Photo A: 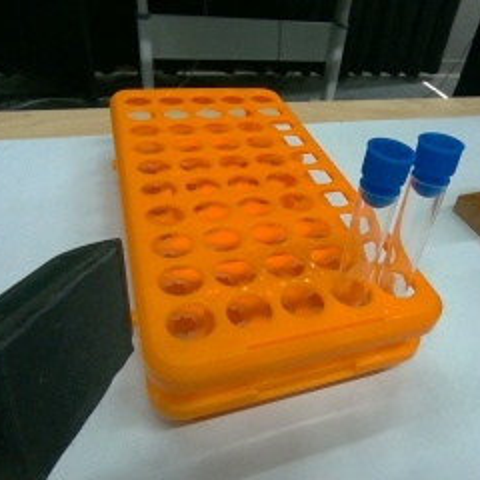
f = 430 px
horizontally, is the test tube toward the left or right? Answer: Right.
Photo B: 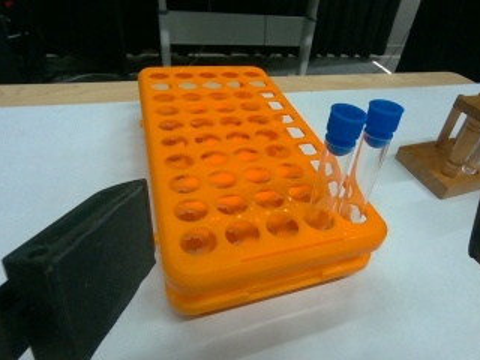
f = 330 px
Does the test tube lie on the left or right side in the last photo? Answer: Right.
